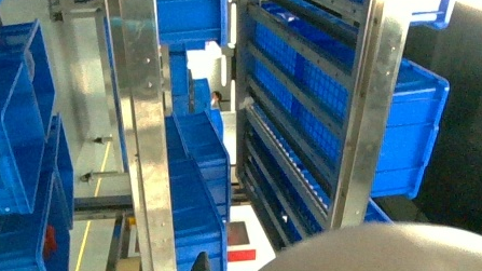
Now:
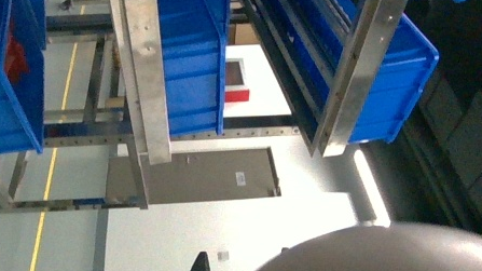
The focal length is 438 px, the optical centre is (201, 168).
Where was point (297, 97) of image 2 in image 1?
hidden
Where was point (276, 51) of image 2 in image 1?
[272, 227]
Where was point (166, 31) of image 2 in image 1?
[178, 224]
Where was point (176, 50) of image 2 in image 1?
[185, 239]
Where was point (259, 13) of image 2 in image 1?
[256, 193]
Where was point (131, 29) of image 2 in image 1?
[149, 226]
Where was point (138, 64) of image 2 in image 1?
[154, 252]
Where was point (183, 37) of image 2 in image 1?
[191, 229]
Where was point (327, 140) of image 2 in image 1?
out of view
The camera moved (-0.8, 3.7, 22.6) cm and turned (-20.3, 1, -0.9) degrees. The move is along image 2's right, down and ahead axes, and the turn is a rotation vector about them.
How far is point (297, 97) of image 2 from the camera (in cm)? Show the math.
Match in image 1: hidden, so can't triangulate
Depth ~ 157.7 cm
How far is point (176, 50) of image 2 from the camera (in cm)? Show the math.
Match in image 1: (185, 239)
Lens distortion: small
With the camera's turn undone = (185, 239) rotated by (20.3, -1, 0.9) degrees = (177, 82)
Disparity in y = 82 - 50 = 32 px
Pixels from centre = 82 - 168 = -86 px
Depth = (focal length * move down - pixels from centre * move ahead) / disparity = (438 * 3.7 - (-86) * 22.6) / 32 = (1620.6 - (-1943.6)) / 32 = 3564.2 / 32 = 111.4 cm
